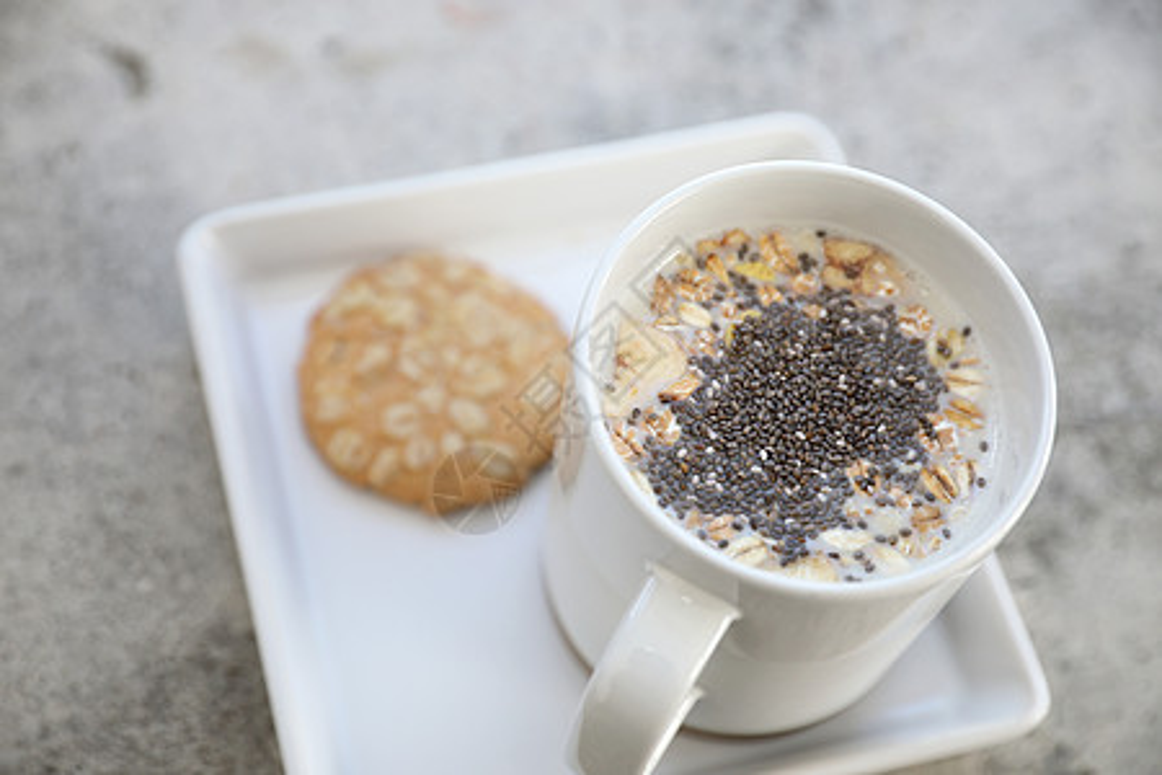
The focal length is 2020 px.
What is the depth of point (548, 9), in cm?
60.8
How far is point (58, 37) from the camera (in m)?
0.596
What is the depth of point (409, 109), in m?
0.590
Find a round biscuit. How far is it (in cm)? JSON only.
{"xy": [432, 381], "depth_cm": 49.3}
